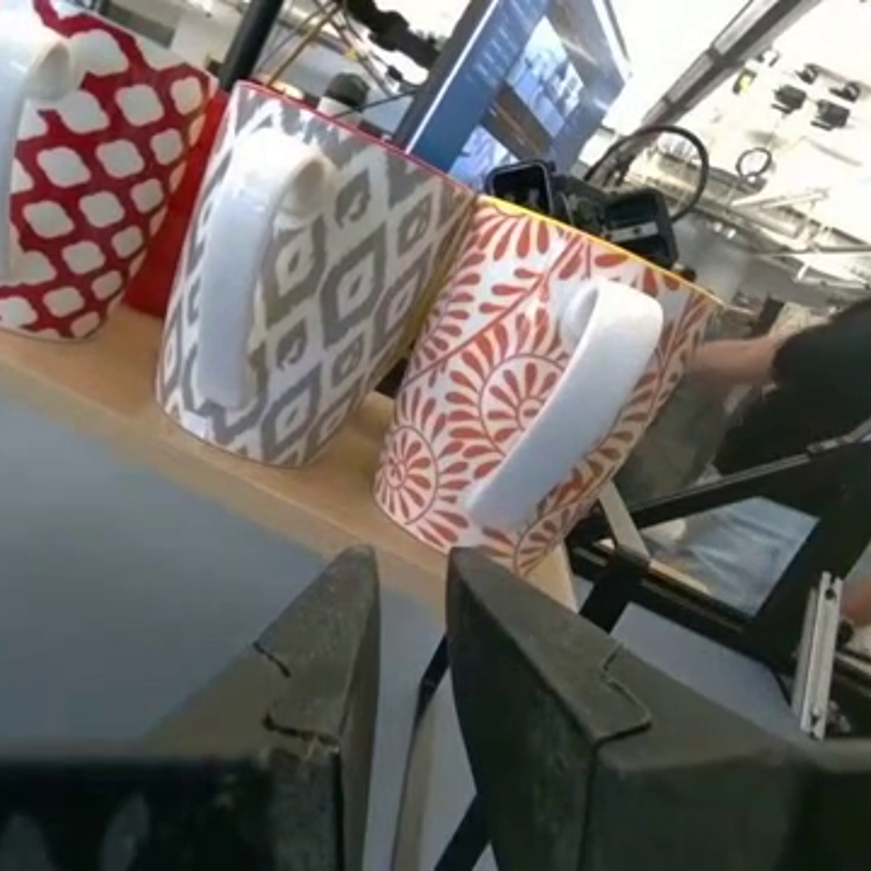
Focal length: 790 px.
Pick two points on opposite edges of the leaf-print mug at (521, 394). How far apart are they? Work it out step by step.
Real span ≈ 7.3 cm
Opposite edges: (417, 349), (632, 442)
Span in pixels = √((632 − 417)² + (442 − 349)²) = 234 px
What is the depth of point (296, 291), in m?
0.232
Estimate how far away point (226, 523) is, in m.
0.534
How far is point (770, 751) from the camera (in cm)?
4.0
